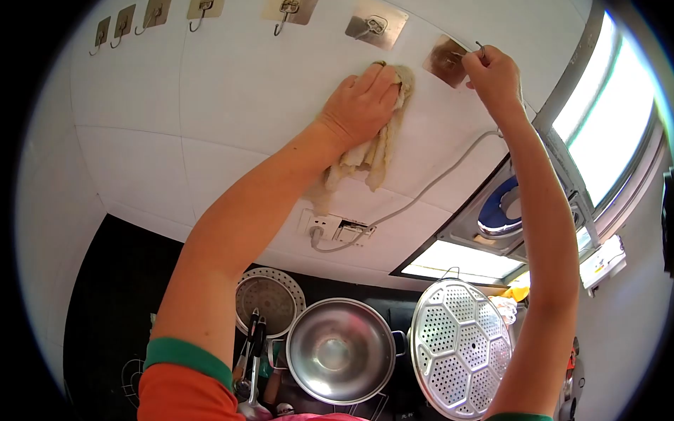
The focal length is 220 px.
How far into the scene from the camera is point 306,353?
1.625ft

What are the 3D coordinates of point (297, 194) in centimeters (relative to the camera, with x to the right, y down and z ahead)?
(-4.4, -1.8, 24.4)

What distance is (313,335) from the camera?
537 millimetres

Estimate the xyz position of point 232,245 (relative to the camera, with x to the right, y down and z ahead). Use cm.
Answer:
(-9.4, 3.0, 17.7)

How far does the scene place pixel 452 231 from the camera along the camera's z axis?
48.5cm

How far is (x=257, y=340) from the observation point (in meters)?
0.47

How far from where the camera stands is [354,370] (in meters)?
0.49

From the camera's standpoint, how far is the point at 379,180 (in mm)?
340

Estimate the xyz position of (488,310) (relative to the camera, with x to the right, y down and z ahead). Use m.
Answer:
(0.543, 0.352, 0.581)

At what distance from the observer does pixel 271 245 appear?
0.63m

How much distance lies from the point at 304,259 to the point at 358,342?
300 millimetres

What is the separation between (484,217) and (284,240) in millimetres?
572

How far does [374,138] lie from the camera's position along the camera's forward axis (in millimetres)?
309

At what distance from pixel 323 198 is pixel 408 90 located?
233 mm

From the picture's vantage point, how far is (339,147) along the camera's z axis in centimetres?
26.3

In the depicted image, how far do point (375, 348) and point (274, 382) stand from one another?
30.4cm
